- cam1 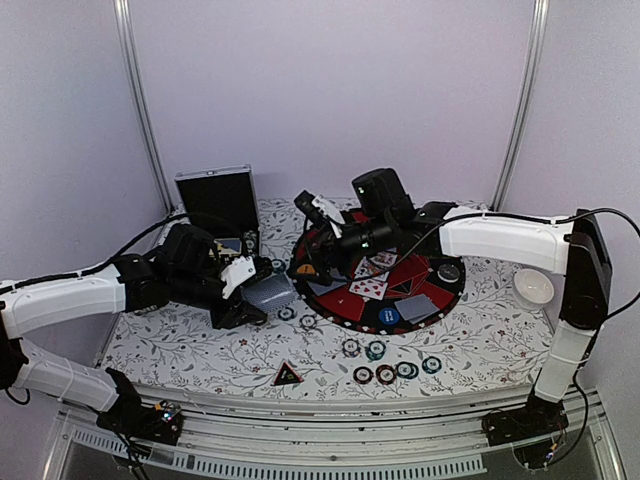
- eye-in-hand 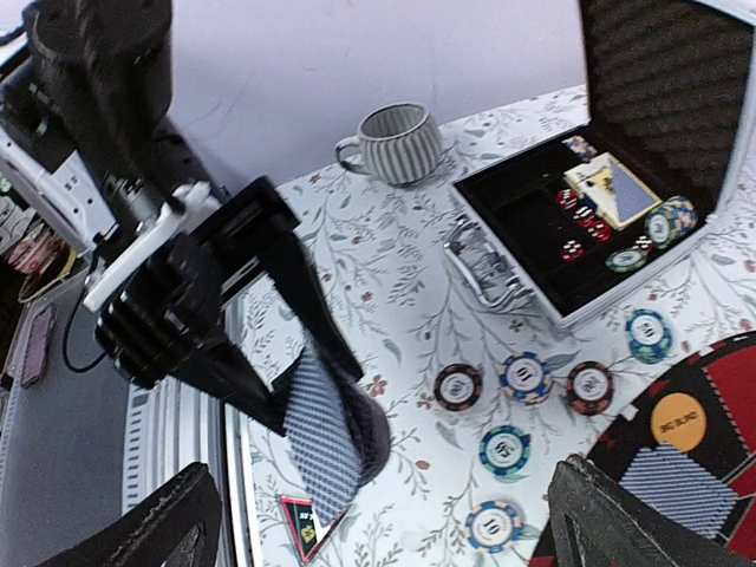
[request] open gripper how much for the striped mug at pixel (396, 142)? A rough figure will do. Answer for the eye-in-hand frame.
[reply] 10 cm.
